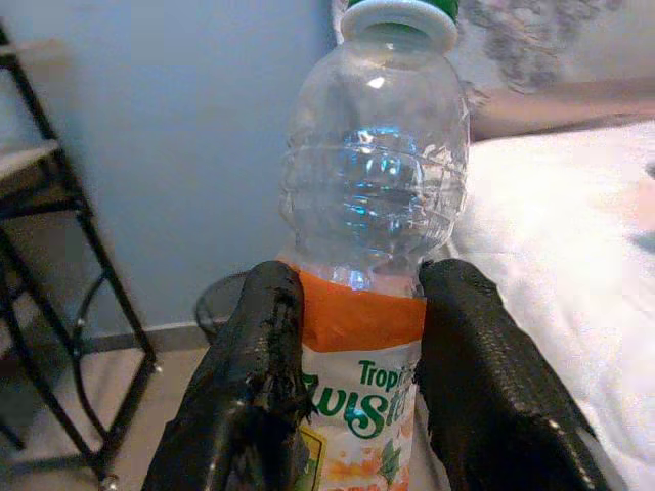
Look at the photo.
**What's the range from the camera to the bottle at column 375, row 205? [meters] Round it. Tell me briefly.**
Depth: 0.09 meters.

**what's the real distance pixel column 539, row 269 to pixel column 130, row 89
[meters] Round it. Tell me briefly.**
approx 0.86 meters

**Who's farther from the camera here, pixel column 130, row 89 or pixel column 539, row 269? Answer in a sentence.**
Pixel column 130, row 89 is deeper.

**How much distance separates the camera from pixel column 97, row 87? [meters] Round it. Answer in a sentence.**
That's 0.87 meters.

